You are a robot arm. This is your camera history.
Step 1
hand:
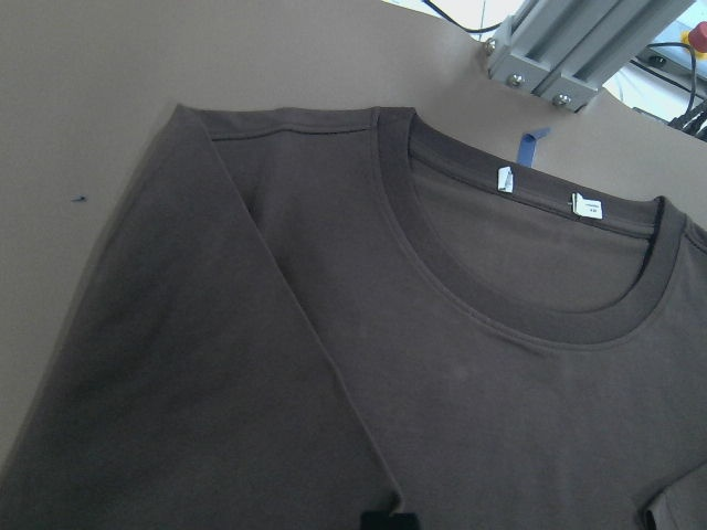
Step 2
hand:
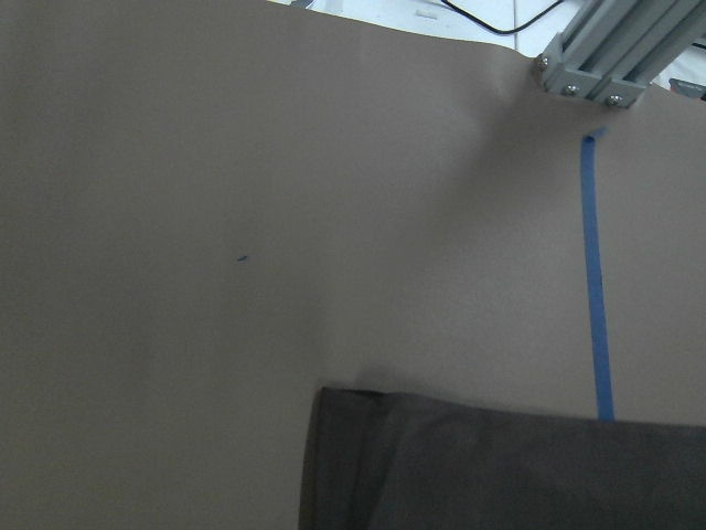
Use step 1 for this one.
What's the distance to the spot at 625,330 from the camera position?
Roughly 28.5 cm.
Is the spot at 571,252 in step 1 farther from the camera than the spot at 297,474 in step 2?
Yes.
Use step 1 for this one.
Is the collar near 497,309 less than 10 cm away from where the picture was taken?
No.
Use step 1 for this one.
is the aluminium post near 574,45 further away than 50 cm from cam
No.
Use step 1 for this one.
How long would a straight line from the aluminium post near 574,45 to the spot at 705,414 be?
Roughly 21.5 cm.
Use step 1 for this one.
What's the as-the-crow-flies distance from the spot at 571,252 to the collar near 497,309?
Roughly 6.5 cm.
